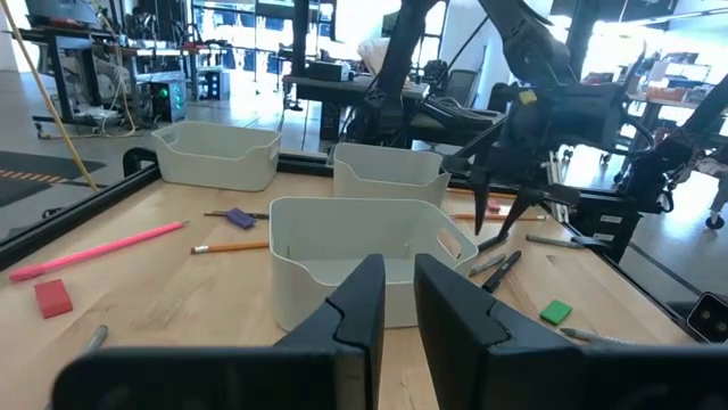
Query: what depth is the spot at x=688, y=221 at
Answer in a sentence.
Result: The spot at x=688, y=221 has a depth from the camera of 359.5 centimetres.
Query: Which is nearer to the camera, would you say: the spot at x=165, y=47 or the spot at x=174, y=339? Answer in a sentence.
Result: Of the spot at x=165, y=47 and the spot at x=174, y=339, the camera is closer to the spot at x=174, y=339.
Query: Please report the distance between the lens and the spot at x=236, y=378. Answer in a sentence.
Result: The distance from the camera to the spot at x=236, y=378 comes out to 3.5 centimetres.
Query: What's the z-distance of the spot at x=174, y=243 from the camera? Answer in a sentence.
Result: The spot at x=174, y=243 sits 45.2 centimetres from the camera.
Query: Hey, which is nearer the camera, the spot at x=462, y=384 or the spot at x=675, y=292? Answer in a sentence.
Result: Between the spot at x=462, y=384 and the spot at x=675, y=292, the one that comes first in depth is the spot at x=462, y=384.
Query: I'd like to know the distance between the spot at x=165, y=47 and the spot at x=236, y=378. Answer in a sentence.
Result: The distance of the spot at x=165, y=47 from the spot at x=236, y=378 is about 503.7 centimetres.
